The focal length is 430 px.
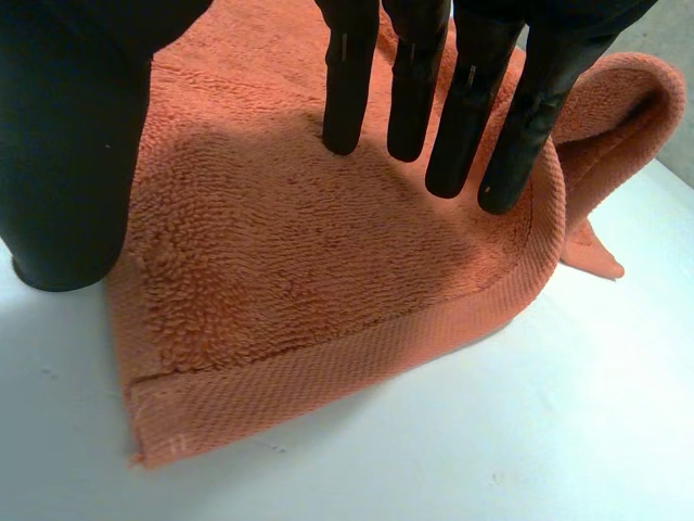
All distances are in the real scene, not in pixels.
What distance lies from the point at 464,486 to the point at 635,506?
67 millimetres

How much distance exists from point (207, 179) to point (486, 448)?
0.118m

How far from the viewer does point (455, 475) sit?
11.6 cm

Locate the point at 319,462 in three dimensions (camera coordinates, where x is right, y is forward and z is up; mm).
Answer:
(-6, 103, -50)

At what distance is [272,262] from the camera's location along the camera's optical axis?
0.131 m

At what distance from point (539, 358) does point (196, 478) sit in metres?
0.123

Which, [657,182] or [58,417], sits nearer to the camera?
[58,417]

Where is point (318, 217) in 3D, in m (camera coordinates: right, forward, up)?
(-0.009, 0.150, 0.014)

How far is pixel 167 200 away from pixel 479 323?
0.357ft

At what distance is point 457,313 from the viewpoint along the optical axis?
14.5 centimetres

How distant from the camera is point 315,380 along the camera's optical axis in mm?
112

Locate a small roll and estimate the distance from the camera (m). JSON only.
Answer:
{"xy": [591, 130], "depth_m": 0.173}

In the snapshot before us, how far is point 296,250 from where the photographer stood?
13.8 centimetres

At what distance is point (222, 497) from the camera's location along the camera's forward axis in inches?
3.57

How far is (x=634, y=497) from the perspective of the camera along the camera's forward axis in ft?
0.452

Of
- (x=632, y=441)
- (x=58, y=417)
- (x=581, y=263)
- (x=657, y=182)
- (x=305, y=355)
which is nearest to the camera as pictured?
(x=58, y=417)

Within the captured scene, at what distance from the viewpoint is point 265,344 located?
0.373 feet

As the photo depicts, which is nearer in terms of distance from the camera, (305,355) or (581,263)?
(305,355)
